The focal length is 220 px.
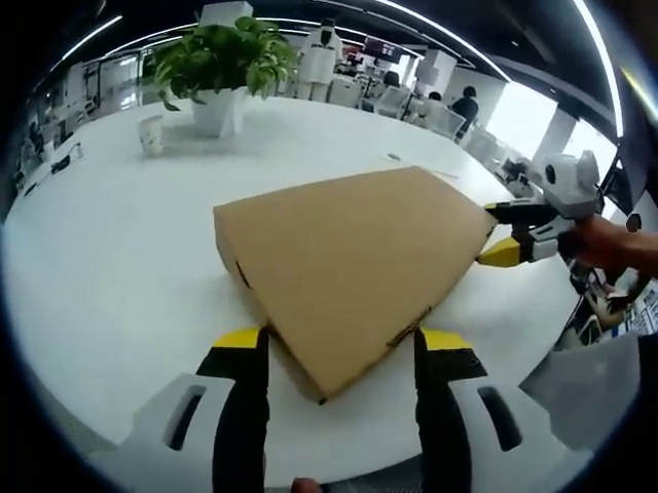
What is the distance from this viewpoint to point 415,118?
9.691ft

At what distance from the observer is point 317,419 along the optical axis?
137 millimetres

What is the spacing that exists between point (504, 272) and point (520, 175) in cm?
482.3

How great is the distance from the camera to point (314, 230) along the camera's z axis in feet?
0.486

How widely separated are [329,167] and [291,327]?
1.250 feet

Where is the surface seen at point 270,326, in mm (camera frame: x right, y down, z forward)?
(-35, 45, 101)

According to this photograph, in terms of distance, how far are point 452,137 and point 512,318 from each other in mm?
3274

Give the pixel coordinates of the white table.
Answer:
[113,256]

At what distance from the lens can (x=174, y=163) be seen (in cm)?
32.9

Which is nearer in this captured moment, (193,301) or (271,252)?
(271,252)

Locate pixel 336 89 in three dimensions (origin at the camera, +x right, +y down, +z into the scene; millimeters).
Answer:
(-27, -2125, 2610)

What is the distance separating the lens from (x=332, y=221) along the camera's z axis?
0.160 m

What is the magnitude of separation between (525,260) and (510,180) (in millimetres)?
4977

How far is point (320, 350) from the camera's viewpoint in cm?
9.2

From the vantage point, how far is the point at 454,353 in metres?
0.079

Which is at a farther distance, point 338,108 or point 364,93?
point 364,93

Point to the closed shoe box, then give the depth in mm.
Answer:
(350, 262), 135 mm

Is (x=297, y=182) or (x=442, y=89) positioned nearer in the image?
(x=297, y=182)

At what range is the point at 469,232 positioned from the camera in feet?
0.664
